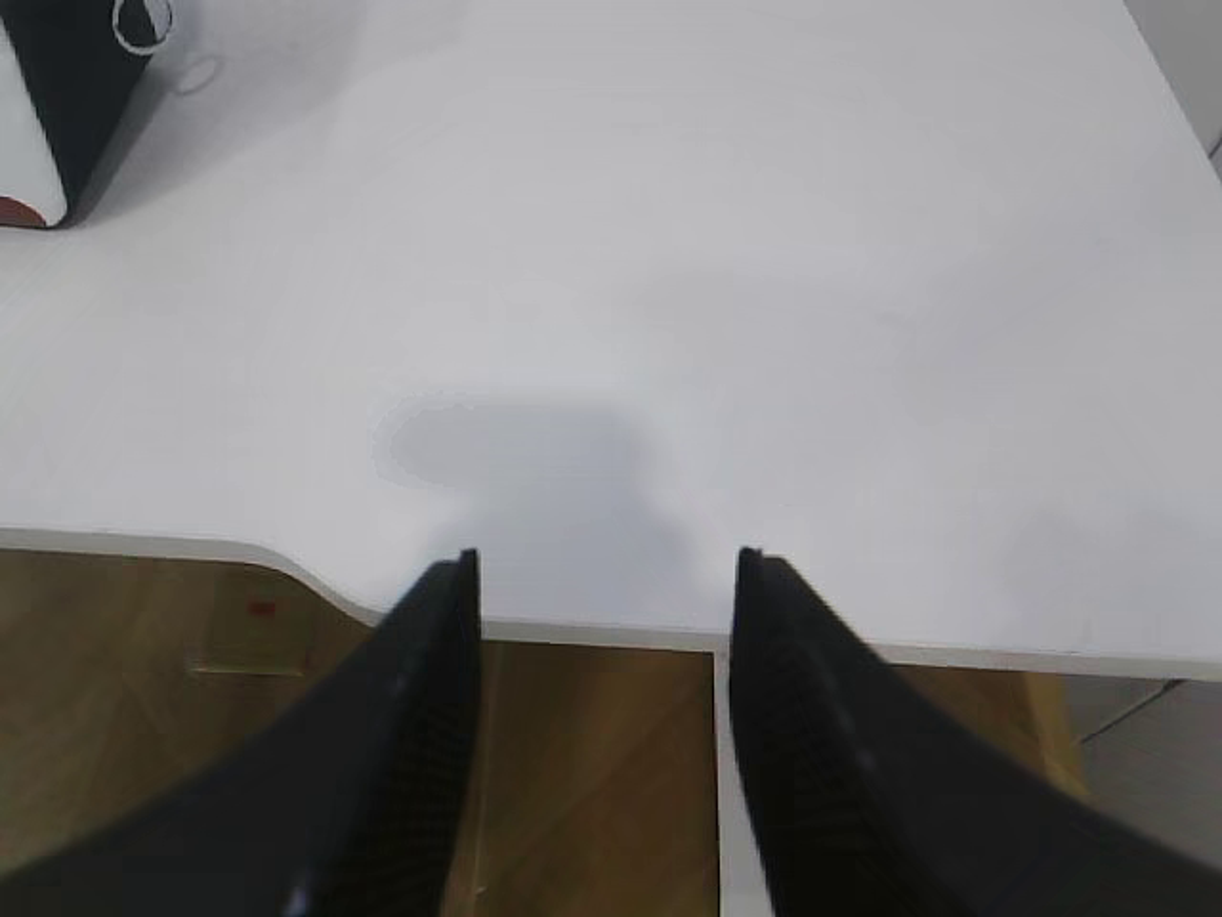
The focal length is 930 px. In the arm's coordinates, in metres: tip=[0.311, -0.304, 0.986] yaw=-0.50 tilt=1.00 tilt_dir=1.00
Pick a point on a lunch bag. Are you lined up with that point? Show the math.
Lunch bag: at (67, 98)
Where the gripper would land if lowered straight down: (526, 852)
Offset right in the image ≈ -0.196 m
Offset up in the image ≈ 0.279 m
Image right, in the arm's axes = (cos(yaw), sin(yaw)) = (cos(-0.50), sin(-0.50)) = (0.878, -0.479)
Image up, in the arm's axes = (-sin(yaw), cos(yaw)) = (0.479, 0.878)
Move = offset right * image right + offset up * image up = -0.196 * (0.878, -0.479) + 0.279 * (0.479, 0.878) = (-0.038, 0.339) m
Goal = tip + move = (0.311, -0.304) + (-0.038, 0.339) = (0.273, 0.035) m
Length of the move = sqrt((-0.038)^2 + 0.339^2) = 0.341 m
Lined up (within 0.02 m)? 0.341 >= 0.02, so no
